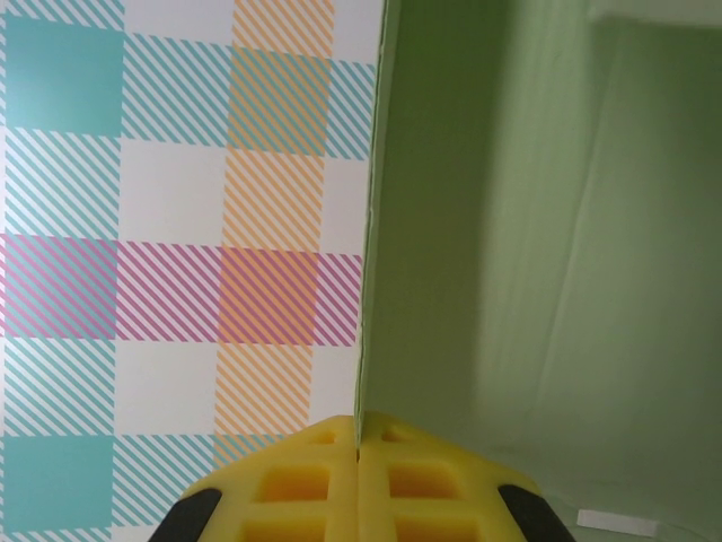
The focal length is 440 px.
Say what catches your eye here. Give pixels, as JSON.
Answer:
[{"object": "upright green panel", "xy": [530, 226]}]

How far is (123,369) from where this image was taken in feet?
1.29

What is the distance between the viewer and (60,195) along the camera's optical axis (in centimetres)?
37.3

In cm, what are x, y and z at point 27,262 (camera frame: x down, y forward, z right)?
(-0.8, 37.3, -27.8)

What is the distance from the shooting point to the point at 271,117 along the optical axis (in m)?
0.40

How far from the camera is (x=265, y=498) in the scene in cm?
6.9

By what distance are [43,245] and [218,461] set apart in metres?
0.25

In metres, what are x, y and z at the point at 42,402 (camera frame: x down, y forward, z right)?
(0.114, 0.385, -0.275)

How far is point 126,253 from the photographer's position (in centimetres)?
38.6

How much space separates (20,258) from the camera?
1.221 ft

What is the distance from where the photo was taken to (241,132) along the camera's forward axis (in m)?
0.39

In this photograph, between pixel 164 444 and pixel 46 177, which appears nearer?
pixel 46 177

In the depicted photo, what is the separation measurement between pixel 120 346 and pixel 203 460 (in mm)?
131

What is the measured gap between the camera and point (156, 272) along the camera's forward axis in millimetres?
391

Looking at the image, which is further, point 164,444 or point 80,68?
point 164,444

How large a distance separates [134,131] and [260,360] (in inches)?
9.03

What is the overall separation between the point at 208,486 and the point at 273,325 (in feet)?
1.15
